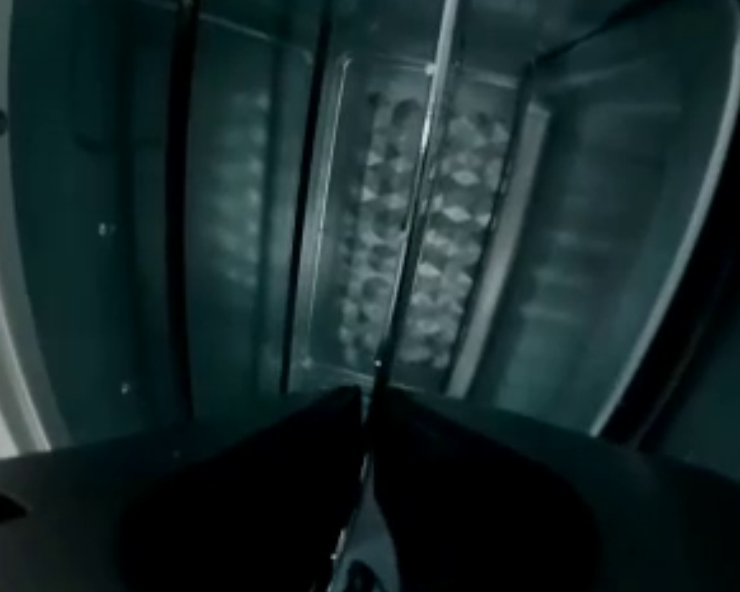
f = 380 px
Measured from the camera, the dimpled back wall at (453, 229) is 294 millimetres away.
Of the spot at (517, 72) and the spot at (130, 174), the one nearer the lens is the spot at (130, 174).
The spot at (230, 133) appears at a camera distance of 157 millimetres.
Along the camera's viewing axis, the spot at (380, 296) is 338 millimetres out.
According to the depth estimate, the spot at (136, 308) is 137 millimetres from the camera.
